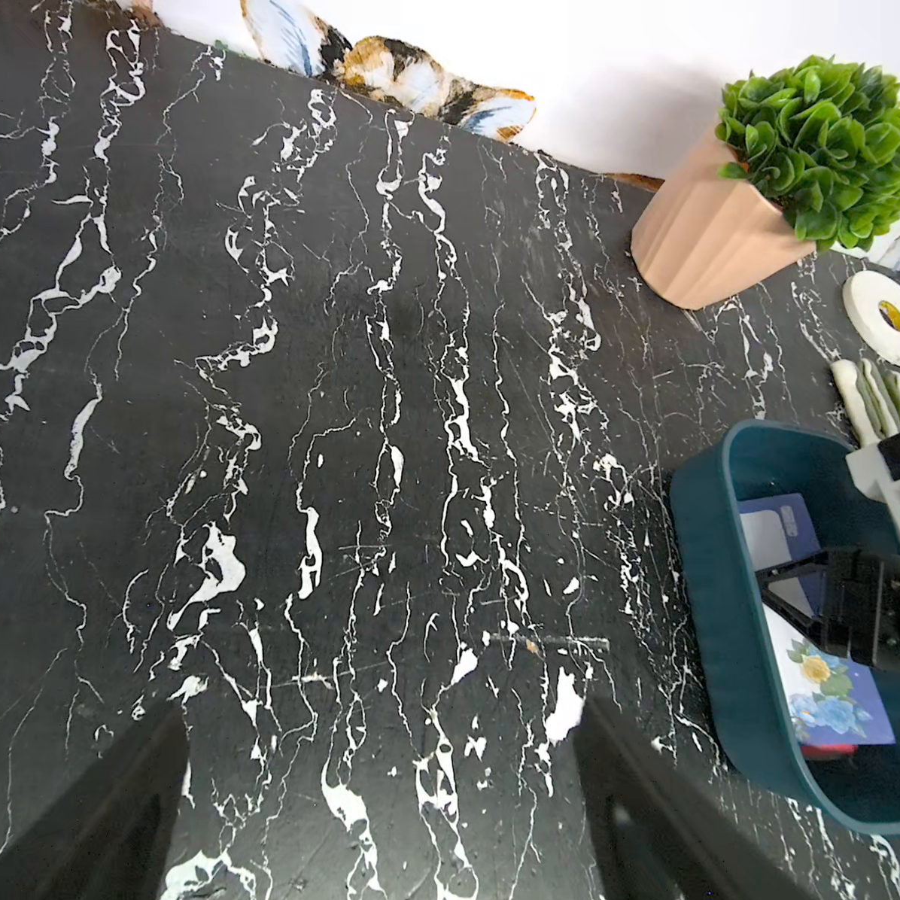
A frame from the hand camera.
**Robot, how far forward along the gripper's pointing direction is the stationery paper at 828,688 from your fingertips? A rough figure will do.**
19 cm

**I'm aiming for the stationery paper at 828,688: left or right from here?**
Right

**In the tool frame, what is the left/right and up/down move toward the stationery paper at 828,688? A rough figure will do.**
Right by 32 cm, then down by 23 cm

